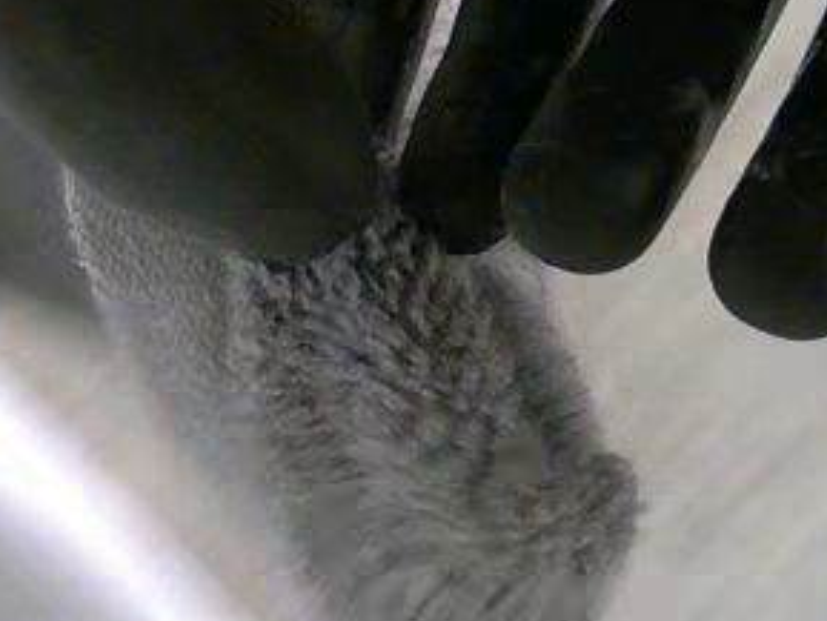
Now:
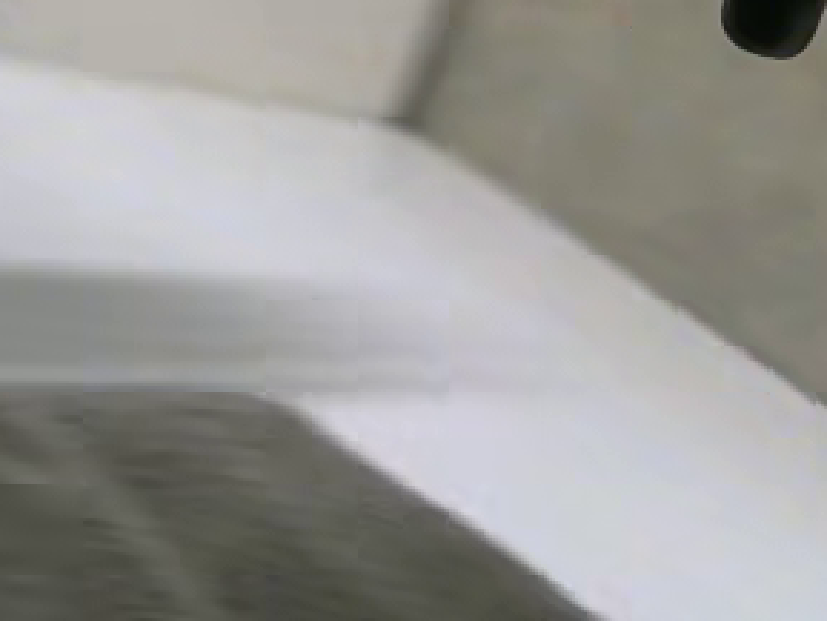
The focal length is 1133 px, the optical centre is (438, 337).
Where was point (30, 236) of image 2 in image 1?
out of view
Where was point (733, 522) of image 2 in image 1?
out of view
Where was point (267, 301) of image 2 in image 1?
out of view
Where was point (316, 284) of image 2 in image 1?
out of view
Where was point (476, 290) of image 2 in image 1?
out of view
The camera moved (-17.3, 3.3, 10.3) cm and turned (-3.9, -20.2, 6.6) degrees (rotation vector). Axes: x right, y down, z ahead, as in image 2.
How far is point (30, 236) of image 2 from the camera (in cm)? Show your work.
Same point in image 1: out of view, so can't triangulate
Depth by eye ≈ 48.0 cm
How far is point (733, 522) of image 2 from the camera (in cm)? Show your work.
Same point in image 1: out of view, so can't triangulate
Depth by eye ≈ 49.6 cm
